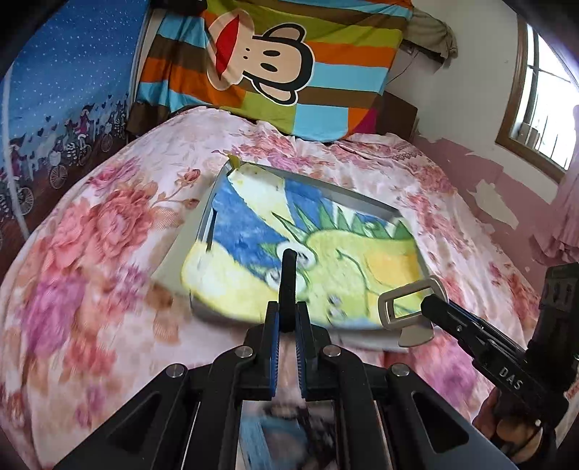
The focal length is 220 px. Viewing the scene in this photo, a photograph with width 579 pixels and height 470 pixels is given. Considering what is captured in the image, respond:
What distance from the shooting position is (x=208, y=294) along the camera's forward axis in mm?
202

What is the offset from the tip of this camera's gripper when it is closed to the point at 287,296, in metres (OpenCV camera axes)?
(0.001, -0.008, 0.004)

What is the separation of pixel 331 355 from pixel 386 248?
0.338 metres

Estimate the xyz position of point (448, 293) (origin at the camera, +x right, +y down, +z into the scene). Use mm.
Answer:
(293, 74, 320)

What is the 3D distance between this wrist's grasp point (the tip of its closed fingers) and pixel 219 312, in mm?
88

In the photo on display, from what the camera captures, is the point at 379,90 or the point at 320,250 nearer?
the point at 320,250

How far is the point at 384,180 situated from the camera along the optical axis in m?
0.770

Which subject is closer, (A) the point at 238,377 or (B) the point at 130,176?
(A) the point at 238,377

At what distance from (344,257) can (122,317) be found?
0.978 ft

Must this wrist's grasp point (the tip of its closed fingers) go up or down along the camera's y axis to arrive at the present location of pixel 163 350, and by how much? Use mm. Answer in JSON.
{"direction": "down", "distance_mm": 57}

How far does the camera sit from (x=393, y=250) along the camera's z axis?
0.368 m

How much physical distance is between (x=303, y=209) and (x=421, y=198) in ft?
2.118

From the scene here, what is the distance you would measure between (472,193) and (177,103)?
5.565 ft

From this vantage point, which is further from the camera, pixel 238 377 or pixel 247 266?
pixel 247 266

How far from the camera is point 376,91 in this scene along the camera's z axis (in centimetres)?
101.5

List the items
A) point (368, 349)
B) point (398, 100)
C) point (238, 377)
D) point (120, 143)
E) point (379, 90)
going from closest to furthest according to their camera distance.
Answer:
1. point (238, 377)
2. point (368, 349)
3. point (120, 143)
4. point (379, 90)
5. point (398, 100)

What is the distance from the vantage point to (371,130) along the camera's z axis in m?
1.227

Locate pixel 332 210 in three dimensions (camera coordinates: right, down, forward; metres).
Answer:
(0.081, -0.074, 0.380)

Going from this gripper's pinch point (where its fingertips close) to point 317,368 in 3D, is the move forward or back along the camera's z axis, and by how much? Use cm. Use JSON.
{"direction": "back", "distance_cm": 5.8}

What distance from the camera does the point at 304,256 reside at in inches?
11.85

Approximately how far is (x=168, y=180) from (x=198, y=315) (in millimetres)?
226

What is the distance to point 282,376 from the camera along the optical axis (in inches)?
7.58

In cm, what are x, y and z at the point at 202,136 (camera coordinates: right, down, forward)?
(-18.2, -25.3, 41.5)

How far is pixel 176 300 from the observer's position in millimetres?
210

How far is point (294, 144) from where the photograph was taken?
81.9 cm

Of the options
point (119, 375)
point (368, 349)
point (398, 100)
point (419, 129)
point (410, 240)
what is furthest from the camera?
point (419, 129)

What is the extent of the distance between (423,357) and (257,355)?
0.263 metres
